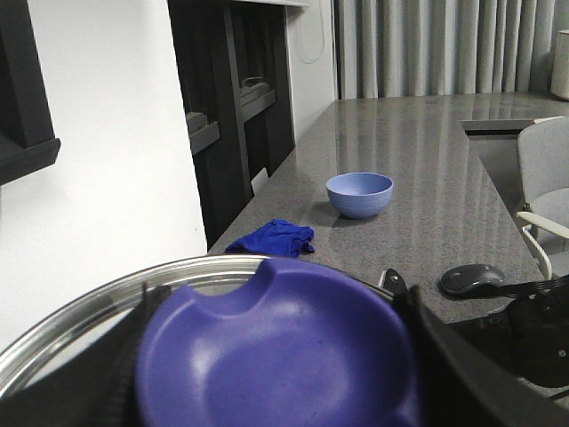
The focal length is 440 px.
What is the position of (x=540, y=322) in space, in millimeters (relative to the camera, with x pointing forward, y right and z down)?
(391, 226, 112)

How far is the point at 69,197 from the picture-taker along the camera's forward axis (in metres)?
0.507

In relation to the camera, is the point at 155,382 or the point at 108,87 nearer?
the point at 155,382

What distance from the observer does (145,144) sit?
658 mm

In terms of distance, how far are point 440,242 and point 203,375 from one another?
0.817 m

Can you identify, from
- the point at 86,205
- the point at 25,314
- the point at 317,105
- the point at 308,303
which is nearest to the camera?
the point at 308,303

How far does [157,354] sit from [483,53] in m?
2.608

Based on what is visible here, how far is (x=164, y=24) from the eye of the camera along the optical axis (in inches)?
27.70

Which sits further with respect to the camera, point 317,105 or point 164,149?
point 317,105

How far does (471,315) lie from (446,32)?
2042 millimetres

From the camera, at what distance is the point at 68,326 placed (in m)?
0.174

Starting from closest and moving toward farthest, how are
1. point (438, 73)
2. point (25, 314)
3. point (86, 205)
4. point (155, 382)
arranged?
point (155, 382), point (25, 314), point (86, 205), point (438, 73)

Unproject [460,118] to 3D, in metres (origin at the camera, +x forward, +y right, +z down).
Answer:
(1.840, 0.731, -0.320)

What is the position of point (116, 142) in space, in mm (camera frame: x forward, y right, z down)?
(590, -225, -71)

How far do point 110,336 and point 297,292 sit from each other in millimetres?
42

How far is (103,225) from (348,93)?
2200 mm

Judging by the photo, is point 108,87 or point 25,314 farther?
point 108,87

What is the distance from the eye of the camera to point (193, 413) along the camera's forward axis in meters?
0.082

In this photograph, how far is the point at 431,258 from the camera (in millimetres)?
789

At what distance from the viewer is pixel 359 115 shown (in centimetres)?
209.0

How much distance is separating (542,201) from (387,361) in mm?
1618

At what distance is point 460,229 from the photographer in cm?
88.6

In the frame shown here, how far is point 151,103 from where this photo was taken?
0.671 metres
